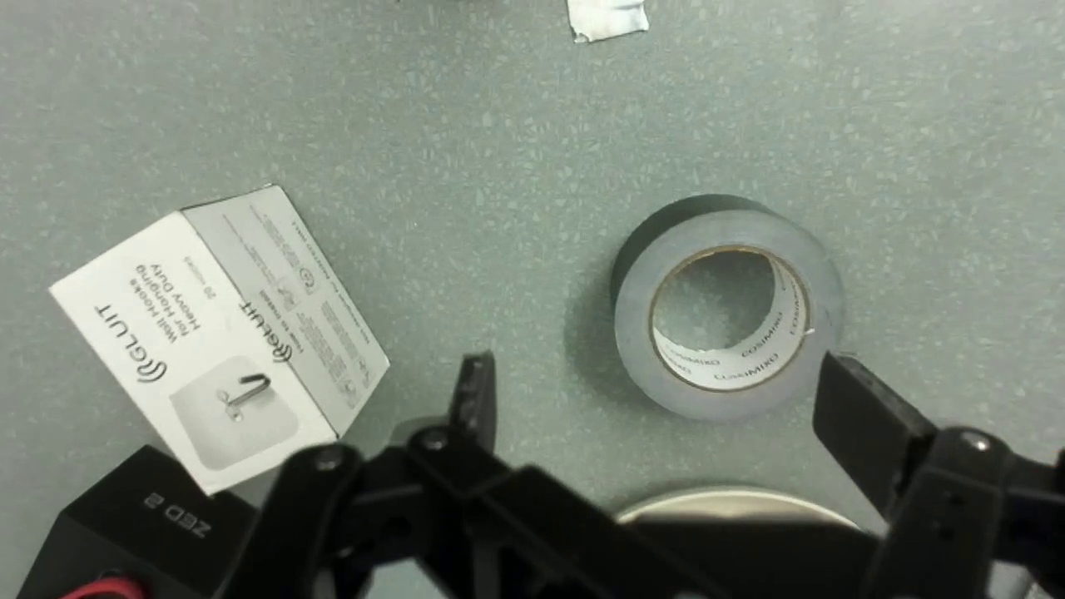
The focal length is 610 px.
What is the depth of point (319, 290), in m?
0.35
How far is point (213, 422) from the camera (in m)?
0.31
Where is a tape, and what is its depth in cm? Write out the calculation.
Location: (711, 383)
Endpoints: (615, 318), (842, 293)
Size in pixels = √((842 − 615)² + (318 − 293)²) = 228 px
True size ≈ 11.4 cm
Distance from the camera = focal length × true size ÷ size in pixels = 610 × 11.4 ÷ 228 = 30.5 cm
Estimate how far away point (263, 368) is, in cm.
30.0
